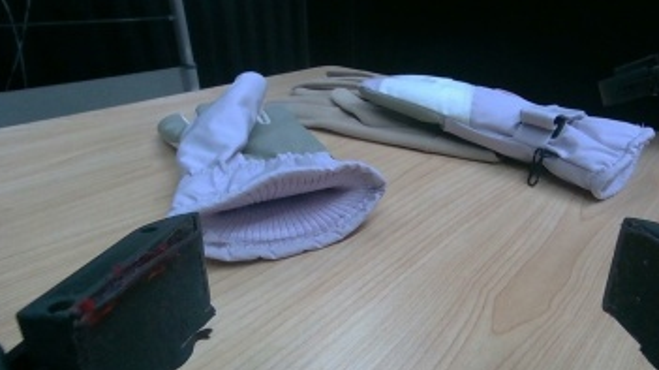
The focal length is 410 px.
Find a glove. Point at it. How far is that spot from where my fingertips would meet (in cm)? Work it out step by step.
Where the fingertips would meet: pixel (402, 243), depth ≈ 11.4 cm
Glove: pixel (588, 147), depth ≈ 28.1 cm
Forward = object depth − fingertip depth = 28.1 − 11.4 = 16.7 cm
Right of the fingertips ≈ 14.3 cm
Down from the fingertips ≈ -5.5 cm
Total distance = √(forward² + right² + down²) = √(16.7² + 14.3² + (-5.5)²) = 22.7 cm
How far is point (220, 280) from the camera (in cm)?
20.3
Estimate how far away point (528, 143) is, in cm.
30.3
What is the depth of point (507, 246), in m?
0.234
